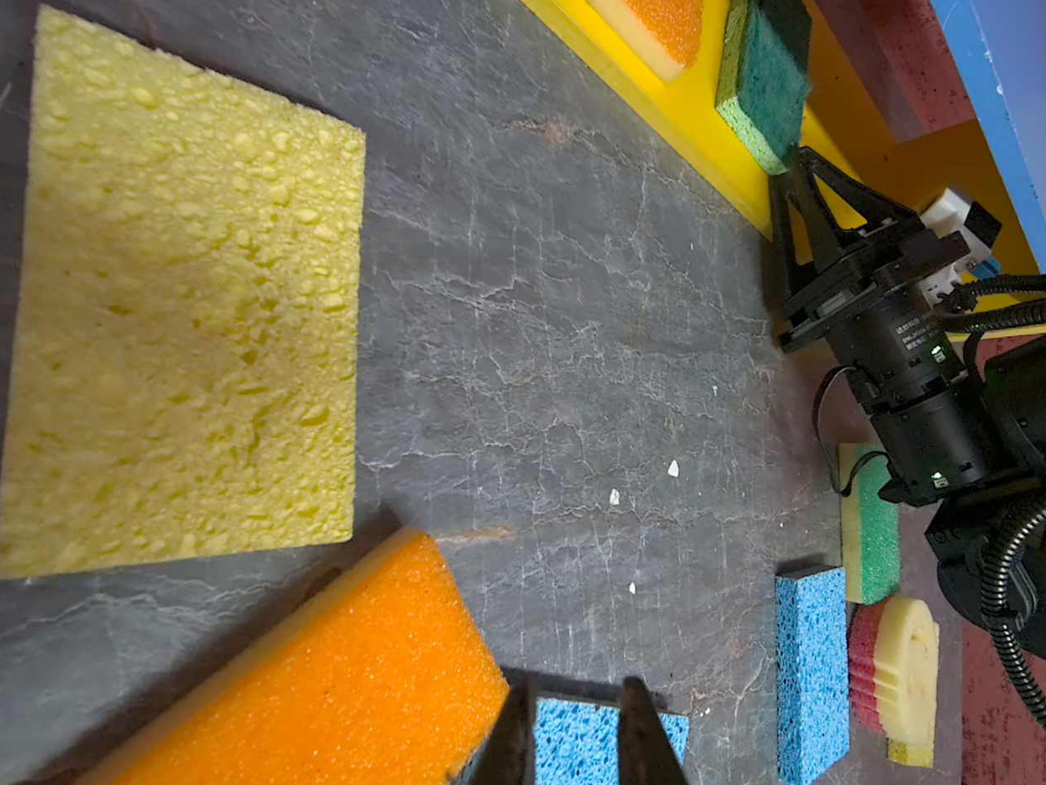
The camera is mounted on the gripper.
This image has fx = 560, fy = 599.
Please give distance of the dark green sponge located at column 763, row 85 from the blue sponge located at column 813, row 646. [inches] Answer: The distance is about 13.1 in.
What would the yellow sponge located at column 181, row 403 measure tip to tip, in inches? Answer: Approximately 4.7 in.
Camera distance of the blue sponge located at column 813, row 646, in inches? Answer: The blue sponge located at column 813, row 646 sits about 14.6 in away.
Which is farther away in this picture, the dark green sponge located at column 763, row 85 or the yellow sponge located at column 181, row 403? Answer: I think the dark green sponge.
